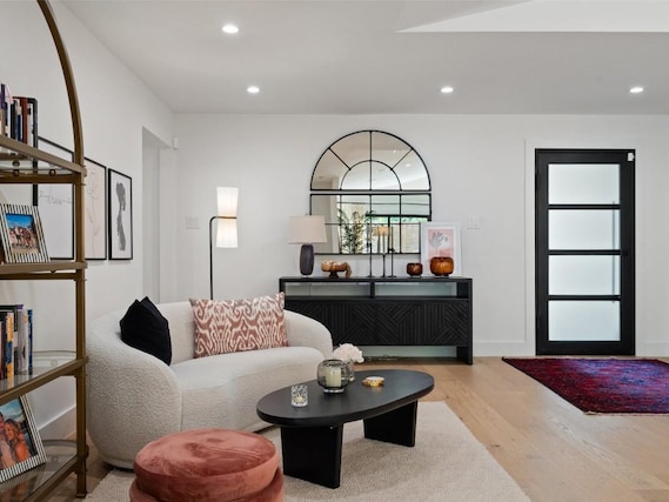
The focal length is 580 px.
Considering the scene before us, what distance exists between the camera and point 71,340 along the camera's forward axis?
3.36 m

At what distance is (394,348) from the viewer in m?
5.85

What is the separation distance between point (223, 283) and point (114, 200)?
183 cm

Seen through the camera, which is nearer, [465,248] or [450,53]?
[450,53]

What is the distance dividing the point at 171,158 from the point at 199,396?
139 inches

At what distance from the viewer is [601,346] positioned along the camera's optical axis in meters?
5.88

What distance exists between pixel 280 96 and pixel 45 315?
291 centimetres

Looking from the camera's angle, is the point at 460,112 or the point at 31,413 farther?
the point at 460,112

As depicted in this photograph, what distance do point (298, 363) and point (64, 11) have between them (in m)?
2.41

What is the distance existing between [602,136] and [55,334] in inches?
207

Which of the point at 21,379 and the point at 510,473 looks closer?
the point at 21,379

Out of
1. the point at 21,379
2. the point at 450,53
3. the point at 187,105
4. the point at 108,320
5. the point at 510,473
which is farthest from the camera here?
the point at 187,105

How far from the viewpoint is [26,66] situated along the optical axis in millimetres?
2906

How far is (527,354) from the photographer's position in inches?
230

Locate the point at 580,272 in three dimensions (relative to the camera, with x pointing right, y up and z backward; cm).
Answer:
(250, -22, -590)

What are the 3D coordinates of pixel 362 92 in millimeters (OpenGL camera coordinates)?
(245, 1375, -5058)

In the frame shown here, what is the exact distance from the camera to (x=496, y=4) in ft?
11.6

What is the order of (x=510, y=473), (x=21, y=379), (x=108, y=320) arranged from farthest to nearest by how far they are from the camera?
(x=108, y=320) → (x=510, y=473) → (x=21, y=379)

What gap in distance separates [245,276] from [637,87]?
3922 millimetres

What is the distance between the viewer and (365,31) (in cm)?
368

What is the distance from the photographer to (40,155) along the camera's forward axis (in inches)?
86.3

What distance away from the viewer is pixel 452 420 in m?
3.51

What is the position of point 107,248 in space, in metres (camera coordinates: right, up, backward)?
(-1.53, 0.02, -4.00)
